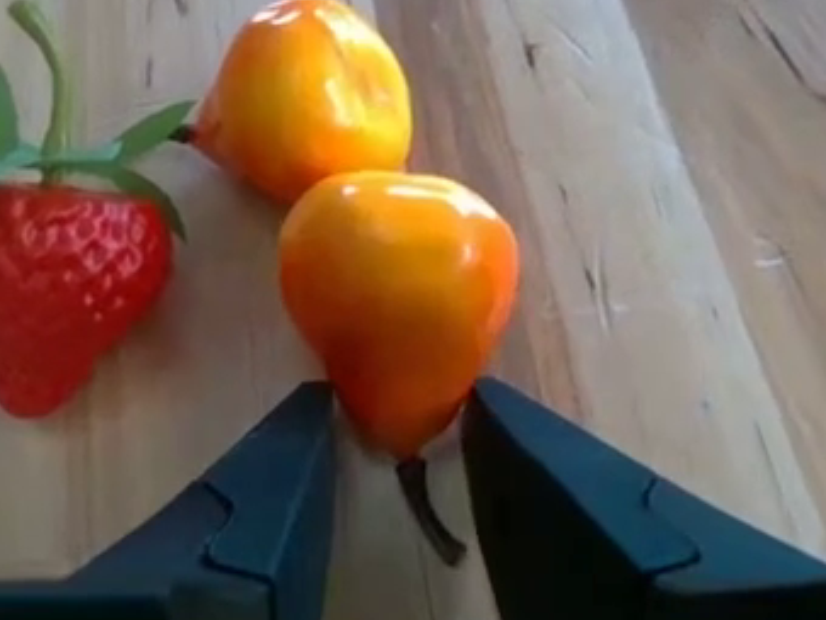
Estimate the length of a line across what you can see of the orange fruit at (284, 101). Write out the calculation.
Real size ≈ 3.4 cm
Edges: (192, 131), (400, 65)
Apparent size = √((400 − 192)² + (131 − 65)²) = 218 px
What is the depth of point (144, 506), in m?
0.111
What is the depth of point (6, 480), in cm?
11.4
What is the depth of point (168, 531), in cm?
6.4
